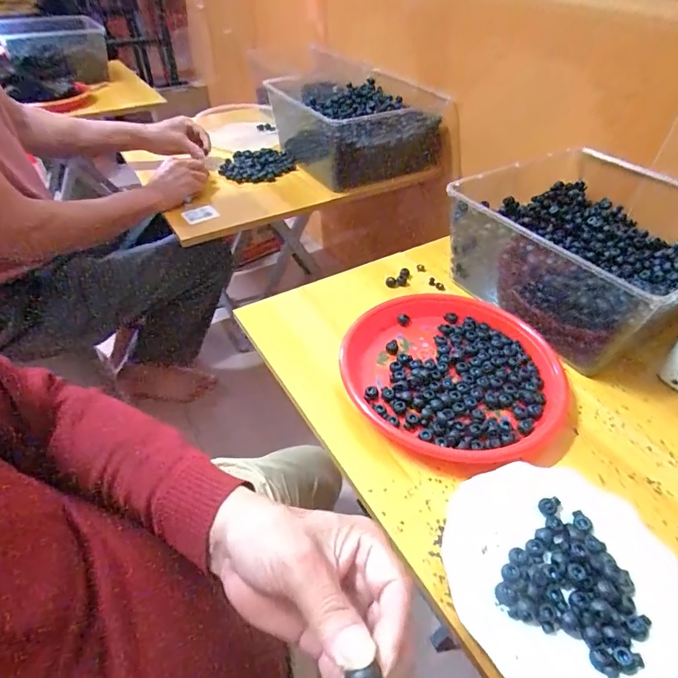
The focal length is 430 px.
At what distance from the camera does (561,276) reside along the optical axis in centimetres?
52.6

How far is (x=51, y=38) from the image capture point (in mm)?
1304

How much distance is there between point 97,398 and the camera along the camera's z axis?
1.165ft

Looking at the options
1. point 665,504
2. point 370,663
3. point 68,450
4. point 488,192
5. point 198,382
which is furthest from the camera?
point 198,382

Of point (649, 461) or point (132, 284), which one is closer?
point (649, 461)

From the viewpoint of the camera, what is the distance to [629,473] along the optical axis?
1.454 ft

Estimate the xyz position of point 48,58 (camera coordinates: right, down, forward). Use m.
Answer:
(-0.875, -0.845, 1.311)

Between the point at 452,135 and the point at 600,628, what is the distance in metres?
0.954

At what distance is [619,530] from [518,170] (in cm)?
56.9

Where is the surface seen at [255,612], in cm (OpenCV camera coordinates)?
(-5.0, 16.5, 26.1)

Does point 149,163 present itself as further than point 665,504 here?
Yes

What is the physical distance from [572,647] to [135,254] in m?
0.891

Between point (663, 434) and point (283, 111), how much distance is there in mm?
969

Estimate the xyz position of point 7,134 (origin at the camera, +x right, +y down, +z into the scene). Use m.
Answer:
(-0.495, -0.305, 0.649)

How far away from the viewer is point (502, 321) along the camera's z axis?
574 millimetres

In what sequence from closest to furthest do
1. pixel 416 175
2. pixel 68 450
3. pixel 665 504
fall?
pixel 68 450, pixel 665 504, pixel 416 175

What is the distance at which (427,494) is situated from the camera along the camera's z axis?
42.1 centimetres

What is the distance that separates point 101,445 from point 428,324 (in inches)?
16.10

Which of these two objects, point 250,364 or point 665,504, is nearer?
point 665,504

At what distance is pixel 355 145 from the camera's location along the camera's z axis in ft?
2.975

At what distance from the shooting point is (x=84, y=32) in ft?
4.382

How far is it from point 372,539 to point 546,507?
231mm

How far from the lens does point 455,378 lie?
20.10 inches
